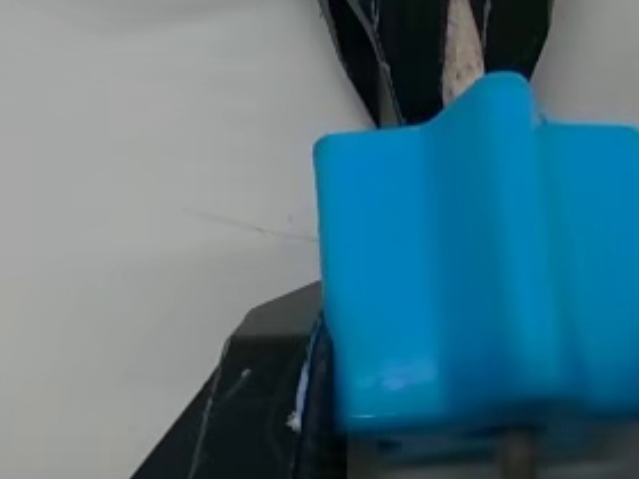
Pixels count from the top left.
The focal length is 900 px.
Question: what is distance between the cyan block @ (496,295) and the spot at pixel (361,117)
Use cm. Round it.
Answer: About 5 centimetres.

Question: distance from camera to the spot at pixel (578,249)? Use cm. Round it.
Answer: About 8 centimetres.

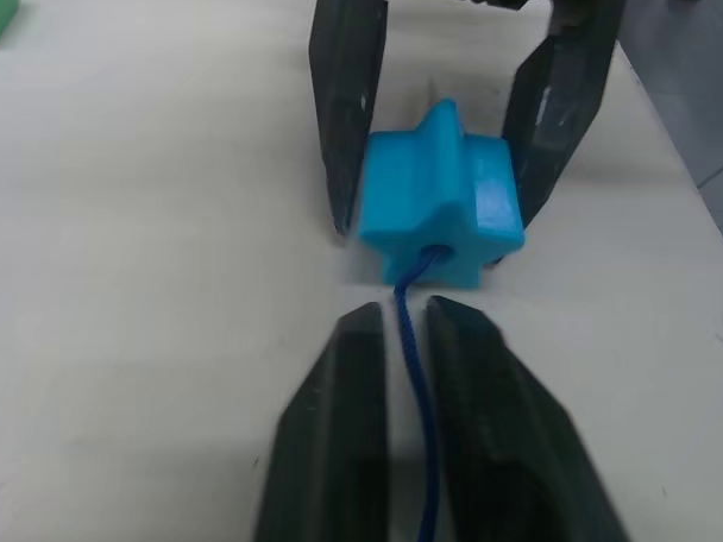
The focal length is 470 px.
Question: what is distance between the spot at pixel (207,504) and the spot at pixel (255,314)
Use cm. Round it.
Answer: About 4 centimetres.

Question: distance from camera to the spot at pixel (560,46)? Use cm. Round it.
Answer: About 10 centimetres.

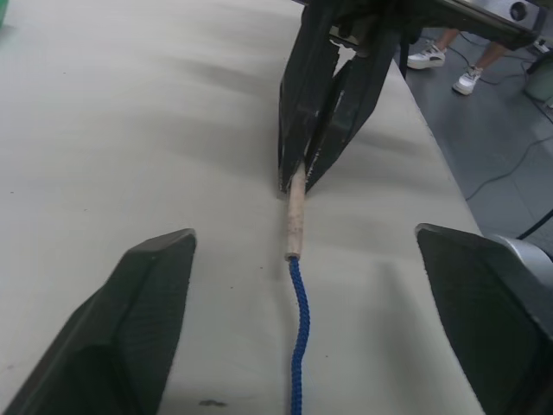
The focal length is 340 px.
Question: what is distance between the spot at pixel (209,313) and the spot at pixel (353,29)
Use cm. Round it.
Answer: About 11 centimetres.

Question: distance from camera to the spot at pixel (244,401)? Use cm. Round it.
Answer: About 8 centimetres.

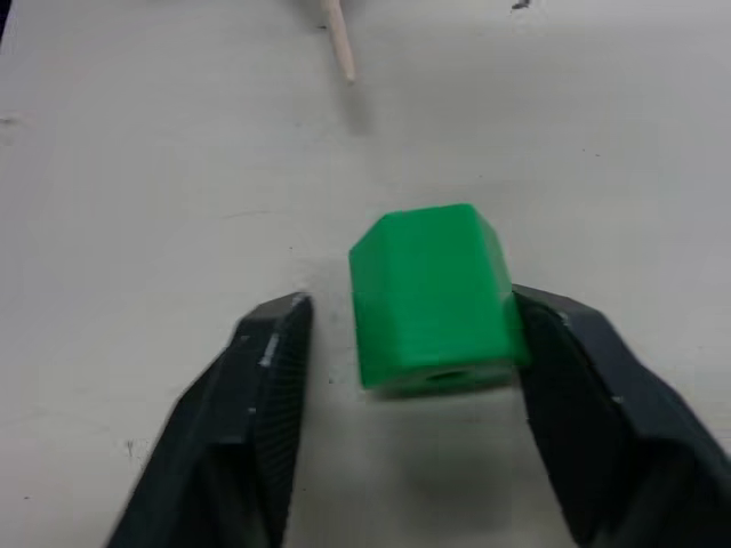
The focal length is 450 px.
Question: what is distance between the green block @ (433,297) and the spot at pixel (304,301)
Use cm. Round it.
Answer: About 3 centimetres.

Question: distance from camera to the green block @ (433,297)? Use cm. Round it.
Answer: About 8 centimetres.

